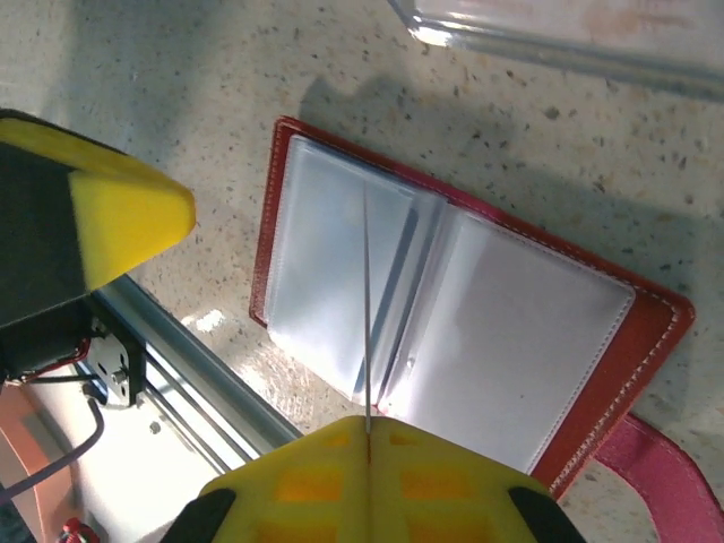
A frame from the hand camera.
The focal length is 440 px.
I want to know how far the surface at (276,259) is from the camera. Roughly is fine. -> 199 mm
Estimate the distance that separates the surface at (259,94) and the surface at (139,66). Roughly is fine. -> 101 mm
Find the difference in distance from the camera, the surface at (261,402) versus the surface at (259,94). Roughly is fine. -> 66 mm
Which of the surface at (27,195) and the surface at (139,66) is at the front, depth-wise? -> the surface at (27,195)
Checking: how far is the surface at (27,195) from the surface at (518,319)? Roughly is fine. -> 144 mm
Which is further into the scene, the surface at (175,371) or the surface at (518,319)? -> the surface at (175,371)
